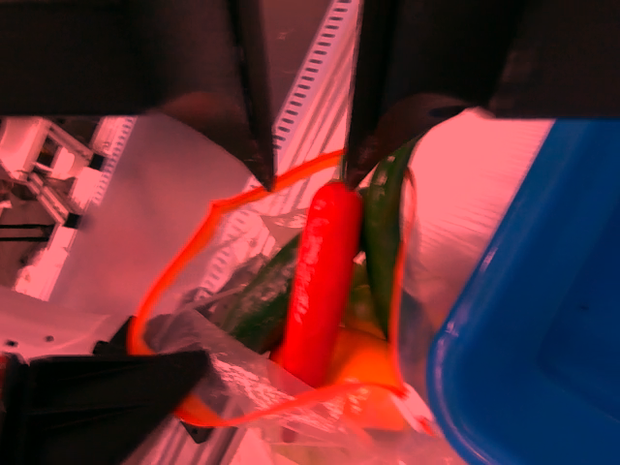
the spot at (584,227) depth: 26 cm.
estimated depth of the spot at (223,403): 19 cm.
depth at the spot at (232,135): 9 cm.
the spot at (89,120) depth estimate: 77 cm.
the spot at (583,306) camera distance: 26 cm.
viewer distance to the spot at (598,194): 25 cm.
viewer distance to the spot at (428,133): 35 cm.
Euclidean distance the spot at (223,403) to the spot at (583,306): 25 cm.
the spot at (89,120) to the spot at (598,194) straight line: 85 cm.
